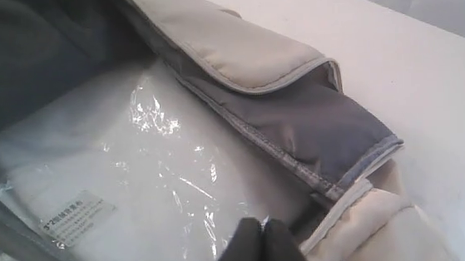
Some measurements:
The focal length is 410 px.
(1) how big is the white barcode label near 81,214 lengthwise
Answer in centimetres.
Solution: About 4.4 centimetres
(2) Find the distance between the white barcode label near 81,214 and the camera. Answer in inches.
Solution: About 12.2 inches
